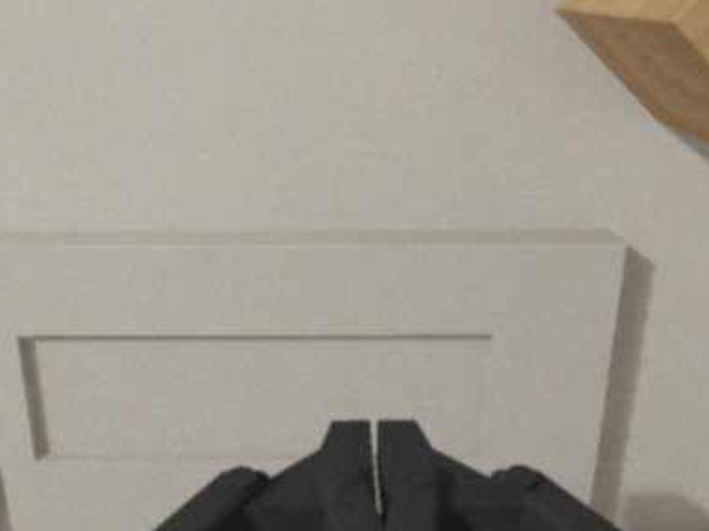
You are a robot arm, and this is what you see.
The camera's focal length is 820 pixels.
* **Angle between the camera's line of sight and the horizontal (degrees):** 71
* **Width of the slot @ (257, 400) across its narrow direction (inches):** 1.5
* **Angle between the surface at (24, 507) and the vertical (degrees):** 90
